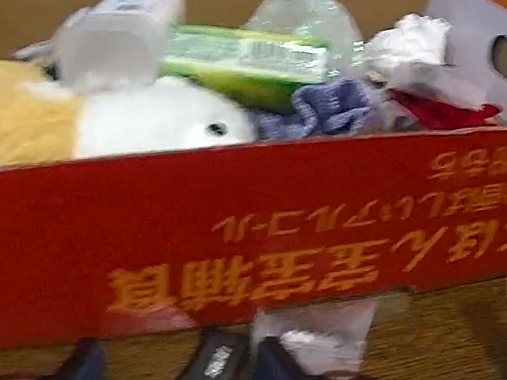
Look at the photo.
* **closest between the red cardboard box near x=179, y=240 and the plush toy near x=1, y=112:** the red cardboard box
